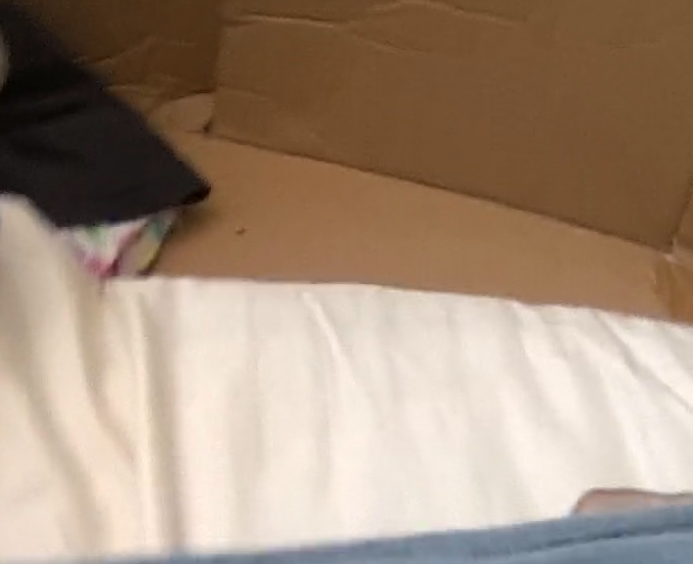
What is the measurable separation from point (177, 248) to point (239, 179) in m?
0.07

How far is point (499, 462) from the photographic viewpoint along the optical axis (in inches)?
10.28

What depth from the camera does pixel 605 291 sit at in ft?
1.28

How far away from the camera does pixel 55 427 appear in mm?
235

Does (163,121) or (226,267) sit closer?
(226,267)

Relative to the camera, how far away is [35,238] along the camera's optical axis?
28.8cm

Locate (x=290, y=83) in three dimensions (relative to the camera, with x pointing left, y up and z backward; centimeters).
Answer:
(3.6, 11.7, -44.3)

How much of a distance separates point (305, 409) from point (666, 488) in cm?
13.6

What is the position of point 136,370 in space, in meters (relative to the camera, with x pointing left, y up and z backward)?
(0.076, -0.029, -0.266)

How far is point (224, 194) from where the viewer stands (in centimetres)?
42.9

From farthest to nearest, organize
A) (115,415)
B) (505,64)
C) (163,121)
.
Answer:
(163,121) > (505,64) > (115,415)

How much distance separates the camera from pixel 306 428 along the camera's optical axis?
267 millimetres

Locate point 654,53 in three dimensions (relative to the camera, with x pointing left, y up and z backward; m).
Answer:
(-0.154, 0.126, -0.370)

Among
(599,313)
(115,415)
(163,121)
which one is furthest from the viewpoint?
(163,121)

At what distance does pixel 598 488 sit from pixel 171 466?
5.75 inches

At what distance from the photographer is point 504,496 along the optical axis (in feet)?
0.82

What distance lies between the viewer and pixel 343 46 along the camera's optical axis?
1.379 feet

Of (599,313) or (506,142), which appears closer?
(599,313)

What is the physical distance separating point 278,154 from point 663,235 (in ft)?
0.77

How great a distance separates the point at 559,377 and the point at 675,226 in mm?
173

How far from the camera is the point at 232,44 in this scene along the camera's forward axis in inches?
17.25

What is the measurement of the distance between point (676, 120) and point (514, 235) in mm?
111

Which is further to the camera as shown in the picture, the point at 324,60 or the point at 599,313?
the point at 324,60
